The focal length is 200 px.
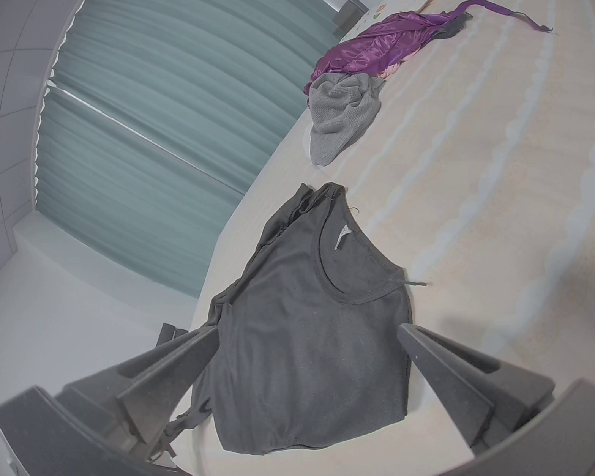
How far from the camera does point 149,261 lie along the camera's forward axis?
1.989 meters

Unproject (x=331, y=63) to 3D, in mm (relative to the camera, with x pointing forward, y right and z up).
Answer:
(338, 72, 384)

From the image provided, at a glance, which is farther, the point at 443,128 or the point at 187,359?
the point at 443,128

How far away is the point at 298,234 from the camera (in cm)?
33.2

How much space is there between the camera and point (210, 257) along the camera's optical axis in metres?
2.070

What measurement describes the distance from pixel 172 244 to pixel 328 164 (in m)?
2.097

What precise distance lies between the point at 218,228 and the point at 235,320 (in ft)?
5.369

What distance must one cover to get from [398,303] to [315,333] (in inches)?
3.87

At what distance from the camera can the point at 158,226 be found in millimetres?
1769

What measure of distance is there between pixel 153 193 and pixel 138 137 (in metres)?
0.527

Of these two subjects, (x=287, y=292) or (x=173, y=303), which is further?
(x=173, y=303)

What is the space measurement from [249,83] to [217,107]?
0.308m

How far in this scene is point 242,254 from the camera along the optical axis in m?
0.611

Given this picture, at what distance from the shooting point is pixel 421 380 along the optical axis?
0.326 feet

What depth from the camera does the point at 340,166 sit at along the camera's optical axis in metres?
0.327

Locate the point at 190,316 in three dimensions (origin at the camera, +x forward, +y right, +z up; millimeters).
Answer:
(2209, -1351, -986)

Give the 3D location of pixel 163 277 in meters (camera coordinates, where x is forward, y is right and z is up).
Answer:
(2.153, -1.672, -0.499)

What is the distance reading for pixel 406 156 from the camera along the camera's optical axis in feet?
0.656

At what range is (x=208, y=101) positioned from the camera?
1235mm

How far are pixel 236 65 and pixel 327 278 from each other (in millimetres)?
1653

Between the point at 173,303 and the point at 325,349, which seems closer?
the point at 325,349

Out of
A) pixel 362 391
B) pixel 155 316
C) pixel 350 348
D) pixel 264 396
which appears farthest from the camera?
pixel 155 316

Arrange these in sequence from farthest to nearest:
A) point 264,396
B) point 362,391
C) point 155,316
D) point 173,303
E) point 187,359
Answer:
point 173,303, point 155,316, point 264,396, point 362,391, point 187,359
